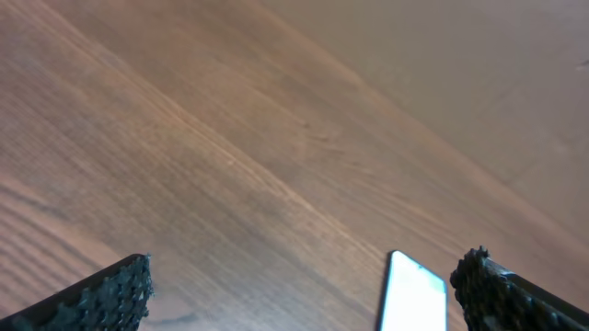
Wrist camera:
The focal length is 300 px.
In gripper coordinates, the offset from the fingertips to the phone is 4.9 inches to the right, 7.6 inches down and 5.6 inches forward.
